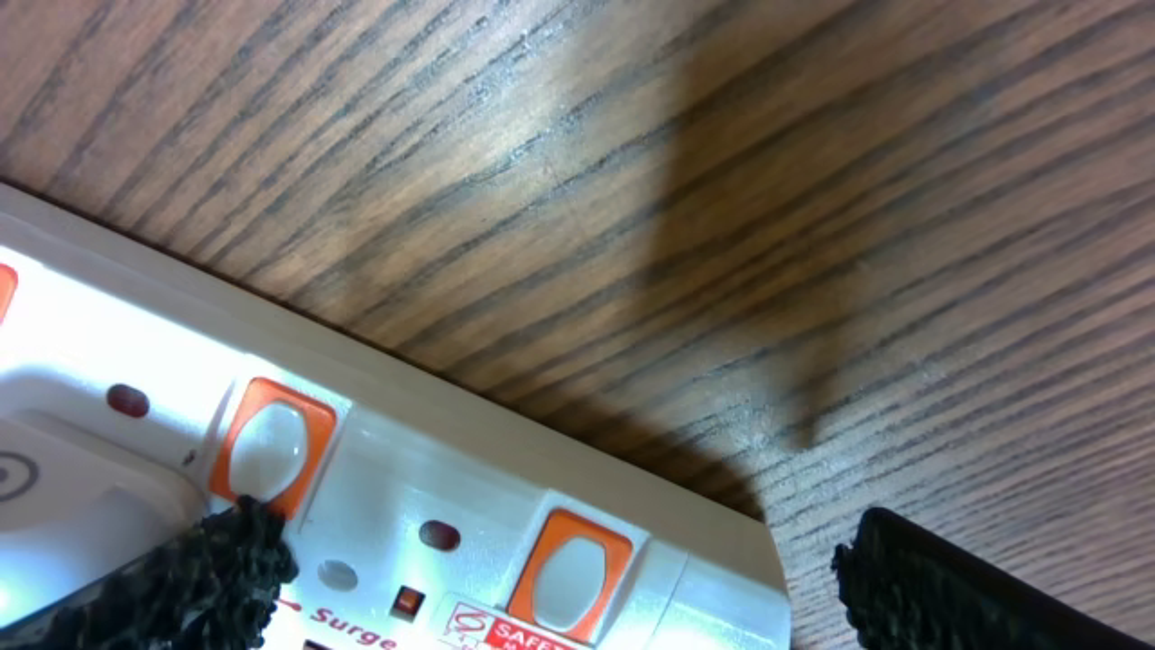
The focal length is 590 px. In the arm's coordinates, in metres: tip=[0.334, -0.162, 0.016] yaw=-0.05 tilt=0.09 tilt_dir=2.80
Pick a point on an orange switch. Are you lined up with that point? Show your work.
Orange switch: pixel (580, 558)
Where the gripper would land: (573, 524)
Offset right in the picture ≈ 0.001 m
Offset up in the picture ≈ -0.006 m
Picture right, in the arm's axes = (cos(yaw), sin(yaw)) = (cos(-0.05), sin(-0.05)) = (0.999, -0.050)
Picture up, in the arm's axes = (-sin(yaw), cos(yaw)) = (0.050, 0.999)
Move = offset right * picture right + offset up * picture up = 0.001 * (0.999, -0.050) + (-0.006) * (0.050, 0.999) = (0.001, -0.006) m
Goal = tip + move = (0.334, -0.162) + (0.001, -0.006) = (0.335, -0.168) m
Length of the move = sqrt(0.001^2 + (-0.006)^2) = 0.006 m
Lined up (within 0.02 m)? 0.006 < 0.02, so yes
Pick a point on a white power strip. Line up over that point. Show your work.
White power strip: pixel (482, 538)
Where the gripper would land: (573, 524)
Offset right in the picture ≈ -0.015 m
Offset up in the picture ≈ -0.003 m
Picture right, in the arm's axes = (cos(yaw), sin(yaw)) = (cos(-0.05), sin(-0.05)) = (0.999, -0.050)
Picture up, in the arm's axes = (-sin(yaw), cos(yaw)) = (0.050, 0.999)
Move = offset right * picture right + offset up * picture up = -0.015 * (0.999, -0.050) + (-0.003) * (0.050, 0.999) = (-0.015, -0.002) m
Goal = tip + move = (0.334, -0.162) + (-0.015, -0.002) = (0.319, -0.164) m
Length of the move = sqrt((-0.015)^2 + (-0.002)^2) = 0.015 m
Lined up before moving (within 0.02 m)? 0.015 < 0.02, so yes
